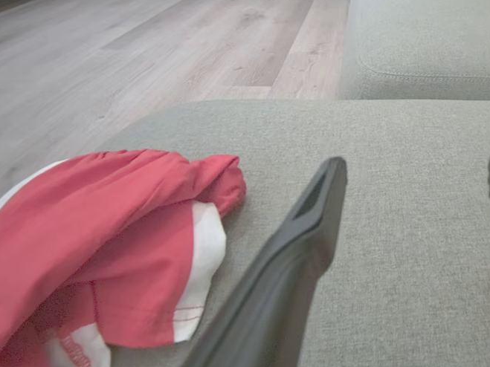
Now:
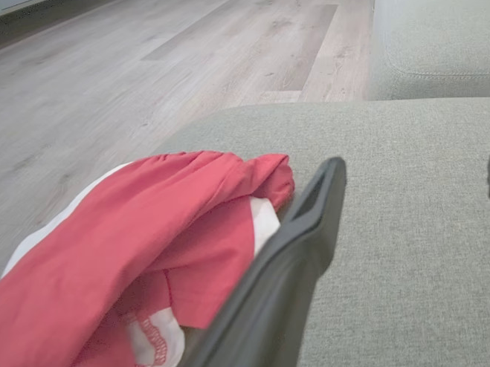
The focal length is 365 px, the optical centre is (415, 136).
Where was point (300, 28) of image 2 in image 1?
[272, 22]
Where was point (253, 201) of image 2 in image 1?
[195, 206]
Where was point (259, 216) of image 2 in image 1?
[201, 223]
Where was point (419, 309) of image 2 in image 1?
[372, 325]
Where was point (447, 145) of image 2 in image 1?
[413, 148]
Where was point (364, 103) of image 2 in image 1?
[330, 102]
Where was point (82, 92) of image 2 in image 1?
[34, 80]
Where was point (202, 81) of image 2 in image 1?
[166, 73]
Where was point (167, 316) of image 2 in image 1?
[92, 332]
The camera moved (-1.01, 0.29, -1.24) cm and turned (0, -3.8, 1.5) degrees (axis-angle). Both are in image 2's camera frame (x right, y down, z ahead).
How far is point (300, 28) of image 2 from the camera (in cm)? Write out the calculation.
Match in image 1: (272, 22)
Lens distortion: small
With the camera's turn undone = (272, 22) rotated by (0, 3.8, -1.5) degrees = (296, 28)
Disparity in x = 296 - 300 = -4 px, too small to triangulate
Estimated depth ≈ 187.3 cm
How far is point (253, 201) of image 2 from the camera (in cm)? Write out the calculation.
Match in image 1: (195, 206)
Lens distortion: small
With the camera's turn undone = (195, 206) rotated by (0, 3.8, -1.5) degrees = (229, 209)
Disparity in x = 229 - 253 = -24 px
Pixels from centre = 229 - 415 = -186 px
Depth = (focal length * move right - pixels from centre * move ahead) / disparity = (365 * (-1.01) - (-186) * (-1.24)) / (-24) = (-368.65 - 230.64) / (-24) = -599.29 / (-24) = 25.0 cm
